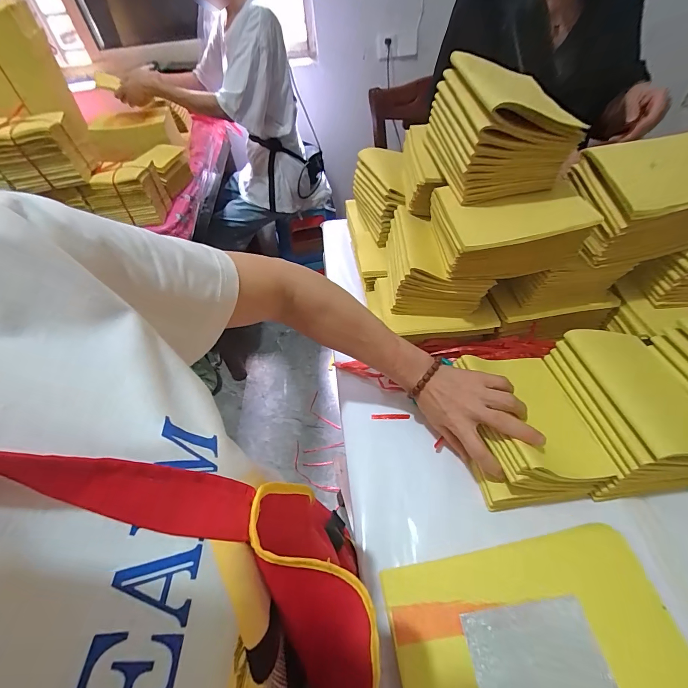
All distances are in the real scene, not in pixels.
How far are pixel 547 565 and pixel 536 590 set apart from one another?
0.024 m

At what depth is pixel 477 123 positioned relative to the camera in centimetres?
35.0

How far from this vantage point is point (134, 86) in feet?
3.562

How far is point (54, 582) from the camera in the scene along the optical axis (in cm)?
11.6

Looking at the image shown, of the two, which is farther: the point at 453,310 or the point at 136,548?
the point at 453,310

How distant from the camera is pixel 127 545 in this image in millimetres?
132

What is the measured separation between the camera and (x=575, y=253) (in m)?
0.420

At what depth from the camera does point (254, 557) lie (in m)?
0.160

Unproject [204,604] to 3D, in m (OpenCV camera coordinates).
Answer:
(-0.054, 0.102, 0.133)

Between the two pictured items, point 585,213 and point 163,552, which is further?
point 585,213

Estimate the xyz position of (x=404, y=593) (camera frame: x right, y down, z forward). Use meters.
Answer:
(0.056, 0.230, 0.315)

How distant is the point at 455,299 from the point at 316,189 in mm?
1360

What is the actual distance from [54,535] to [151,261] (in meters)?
0.162

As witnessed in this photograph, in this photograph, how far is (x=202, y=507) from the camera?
0.488 feet

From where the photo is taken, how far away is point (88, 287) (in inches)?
6.94

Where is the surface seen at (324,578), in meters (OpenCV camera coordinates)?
(-0.010, 0.119, 0.173)

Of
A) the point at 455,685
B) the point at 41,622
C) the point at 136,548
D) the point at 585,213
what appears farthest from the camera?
the point at 585,213

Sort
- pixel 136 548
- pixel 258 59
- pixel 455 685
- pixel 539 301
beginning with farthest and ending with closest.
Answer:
1. pixel 258 59
2. pixel 539 301
3. pixel 455 685
4. pixel 136 548

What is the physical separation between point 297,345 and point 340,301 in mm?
1413

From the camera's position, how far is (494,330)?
50.8 cm

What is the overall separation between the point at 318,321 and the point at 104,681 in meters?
0.295

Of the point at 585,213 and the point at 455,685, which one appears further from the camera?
the point at 585,213

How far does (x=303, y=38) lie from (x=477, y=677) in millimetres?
2178
